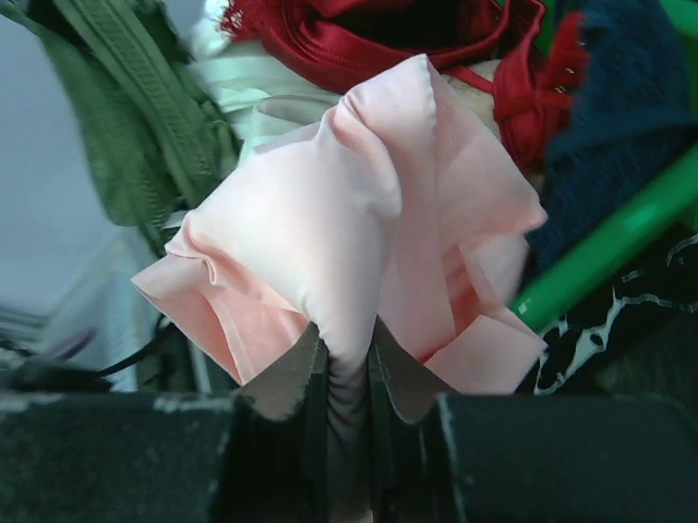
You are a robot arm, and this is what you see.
Query: Estimate the true distance between the olive-green garment seen at (143, 109) and point (39, 24).
1) 2 inches
2) 3 inches
3) 1 inch
Result: 2
Query: Estimate the true distance between the light pink soft fabric bra seen at (349, 218) and point (185, 320). Roughly is fine.
Result: 3 inches
Query: Estimate the true distance between point (64, 119) and point (287, 399).
1) 29 inches
2) 12 inches
3) 19 inches
4) 45 inches
Result: 3
Query: Estimate the true distance between point (587, 69) and point (300, 71).
1) 3 inches
2) 5 inches
3) 2 inches
4) 8 inches
Result: 2
